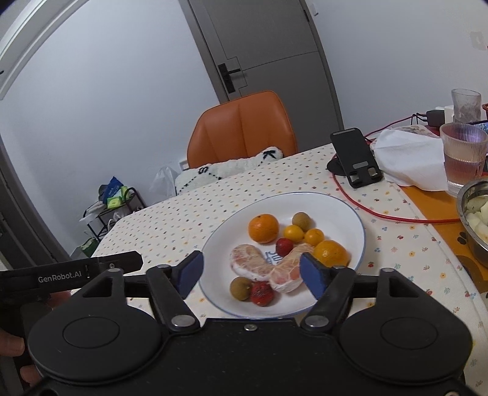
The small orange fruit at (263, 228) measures 0.042 m across.
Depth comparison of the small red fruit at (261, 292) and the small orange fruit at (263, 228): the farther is the small orange fruit.
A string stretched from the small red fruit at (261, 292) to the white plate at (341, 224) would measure 0.127 m.
